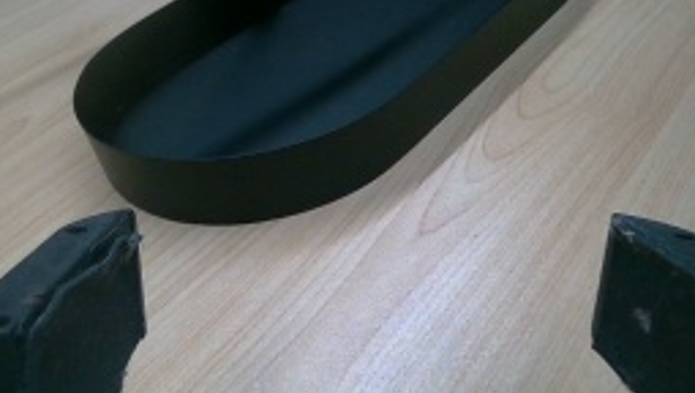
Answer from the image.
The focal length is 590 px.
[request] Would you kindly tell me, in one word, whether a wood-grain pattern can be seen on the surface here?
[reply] Yes
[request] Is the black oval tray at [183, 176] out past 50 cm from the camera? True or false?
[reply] false
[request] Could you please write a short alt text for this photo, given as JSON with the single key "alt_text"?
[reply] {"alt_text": "A dark tray with rounded ends on a light wood-grain surface, seen between two dark gripper fingers."}
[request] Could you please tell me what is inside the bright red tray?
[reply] The tray is actually black rather than bright red, and the part of it in view looks empty.
